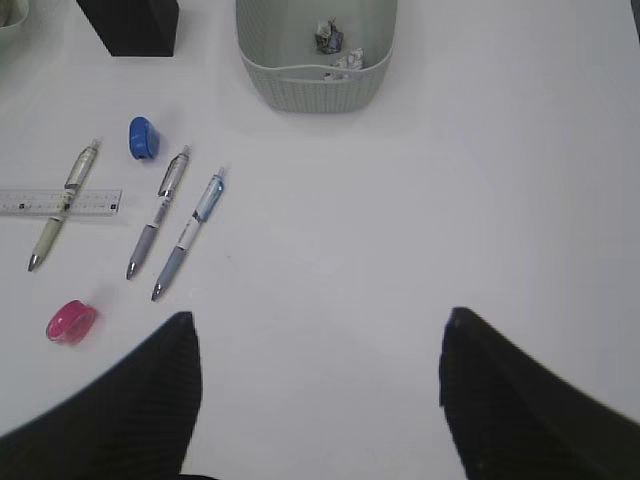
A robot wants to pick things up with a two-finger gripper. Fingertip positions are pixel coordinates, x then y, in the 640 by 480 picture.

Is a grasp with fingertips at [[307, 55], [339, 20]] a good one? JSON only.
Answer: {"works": true}

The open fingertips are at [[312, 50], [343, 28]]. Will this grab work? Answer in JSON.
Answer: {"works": true}

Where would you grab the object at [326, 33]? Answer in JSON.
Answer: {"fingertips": [[314, 50], [343, 30]]}

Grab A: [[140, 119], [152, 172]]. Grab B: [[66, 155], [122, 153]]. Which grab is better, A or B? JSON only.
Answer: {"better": "A", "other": "misses"}

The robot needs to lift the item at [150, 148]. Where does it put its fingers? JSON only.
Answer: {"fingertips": [[133, 181], [160, 111]]}

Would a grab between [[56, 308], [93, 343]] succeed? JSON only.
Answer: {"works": true}

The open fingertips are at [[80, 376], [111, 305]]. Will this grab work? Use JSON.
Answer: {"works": false, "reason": "misses"}

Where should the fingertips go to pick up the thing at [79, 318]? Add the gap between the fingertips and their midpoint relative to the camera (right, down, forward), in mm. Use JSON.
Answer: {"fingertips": [[60, 356], [91, 292]], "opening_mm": 62, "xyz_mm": [-229, 96, 461]}

